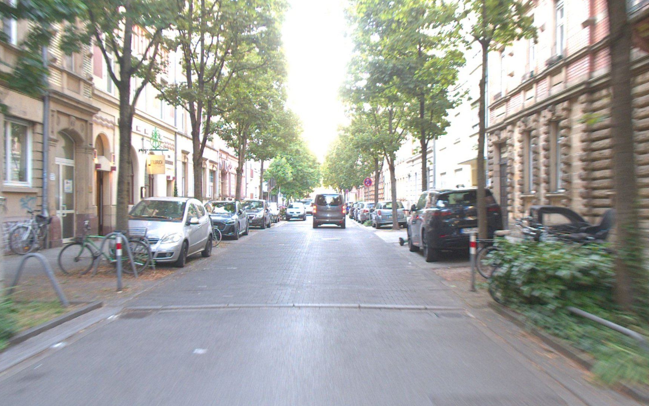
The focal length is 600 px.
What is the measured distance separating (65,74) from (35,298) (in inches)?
401

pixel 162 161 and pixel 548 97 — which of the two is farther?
pixel 162 161

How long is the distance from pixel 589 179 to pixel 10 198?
48.8 ft

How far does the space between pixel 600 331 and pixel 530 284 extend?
70.4 inches

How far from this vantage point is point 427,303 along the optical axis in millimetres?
9660

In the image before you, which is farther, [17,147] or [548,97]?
[548,97]

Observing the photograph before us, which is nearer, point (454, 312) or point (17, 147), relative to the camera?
point (454, 312)

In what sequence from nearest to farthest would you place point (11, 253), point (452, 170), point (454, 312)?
point (454, 312) < point (11, 253) < point (452, 170)

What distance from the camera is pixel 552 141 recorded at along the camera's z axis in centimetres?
1831

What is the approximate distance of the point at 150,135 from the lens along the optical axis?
1079 inches

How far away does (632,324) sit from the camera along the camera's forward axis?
651 cm

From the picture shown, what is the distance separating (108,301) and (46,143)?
9.11 metres

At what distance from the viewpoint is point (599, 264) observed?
7.51 m

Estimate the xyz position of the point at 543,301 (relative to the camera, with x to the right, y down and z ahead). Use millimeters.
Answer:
(2905, 1242, 8000)

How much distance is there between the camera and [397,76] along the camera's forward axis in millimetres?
18706

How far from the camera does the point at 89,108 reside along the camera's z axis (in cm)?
1957

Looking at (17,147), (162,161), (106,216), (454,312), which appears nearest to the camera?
(454,312)

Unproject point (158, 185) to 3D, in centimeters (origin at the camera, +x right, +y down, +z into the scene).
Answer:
(-799, -80, 2907)

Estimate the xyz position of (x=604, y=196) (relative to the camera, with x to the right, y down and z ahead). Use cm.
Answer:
(704, -15, 1516)

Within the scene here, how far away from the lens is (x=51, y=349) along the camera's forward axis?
6.83m

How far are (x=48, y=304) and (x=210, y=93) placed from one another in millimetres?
14172

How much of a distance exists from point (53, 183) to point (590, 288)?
15.1 meters

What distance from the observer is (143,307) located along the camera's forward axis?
9.41 m
